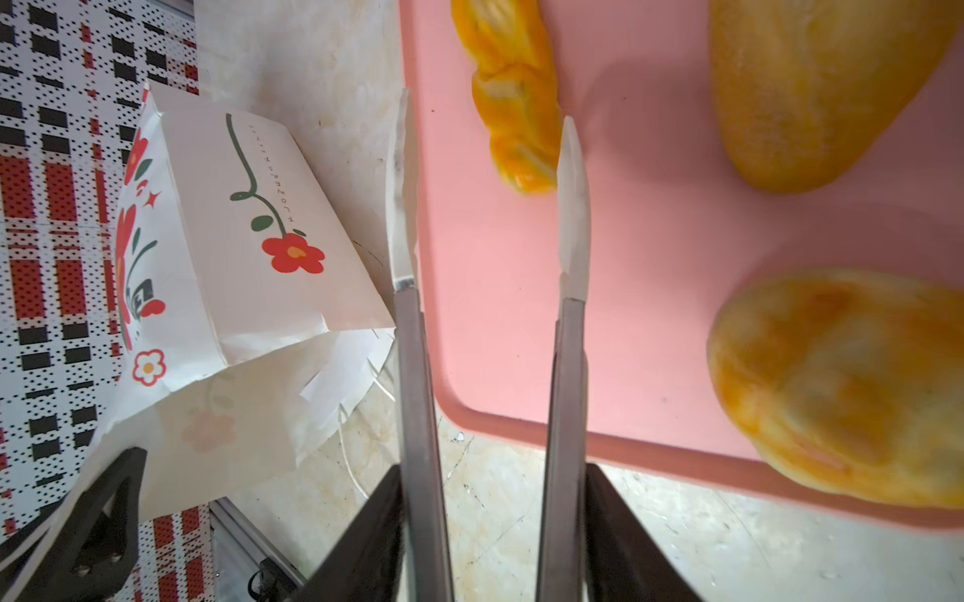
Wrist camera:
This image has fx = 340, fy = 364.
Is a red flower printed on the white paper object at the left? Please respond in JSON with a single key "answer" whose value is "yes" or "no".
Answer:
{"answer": "yes"}
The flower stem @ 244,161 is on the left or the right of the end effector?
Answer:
left
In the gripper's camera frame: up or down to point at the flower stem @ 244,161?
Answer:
up
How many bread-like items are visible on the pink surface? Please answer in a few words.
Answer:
Three items
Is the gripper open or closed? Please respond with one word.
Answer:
Open
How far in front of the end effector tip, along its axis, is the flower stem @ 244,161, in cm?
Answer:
22.4
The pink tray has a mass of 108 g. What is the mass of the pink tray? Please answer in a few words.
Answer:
108 g
